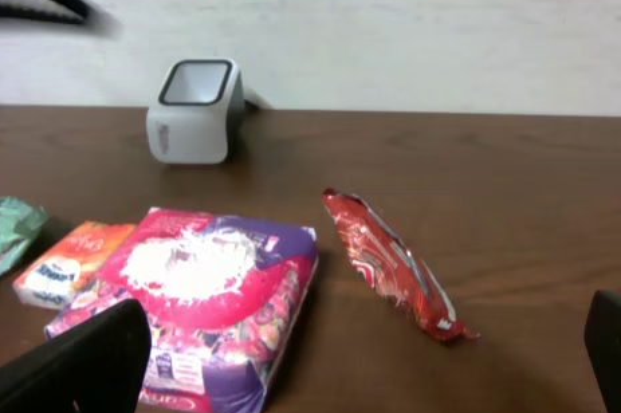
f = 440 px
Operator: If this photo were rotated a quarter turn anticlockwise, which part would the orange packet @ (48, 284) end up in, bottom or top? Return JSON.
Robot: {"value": "bottom"}
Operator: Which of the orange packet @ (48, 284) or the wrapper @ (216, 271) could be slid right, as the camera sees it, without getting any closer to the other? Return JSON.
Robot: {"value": "the wrapper"}
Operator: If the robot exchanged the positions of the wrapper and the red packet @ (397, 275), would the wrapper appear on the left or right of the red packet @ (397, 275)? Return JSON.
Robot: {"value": "right"}
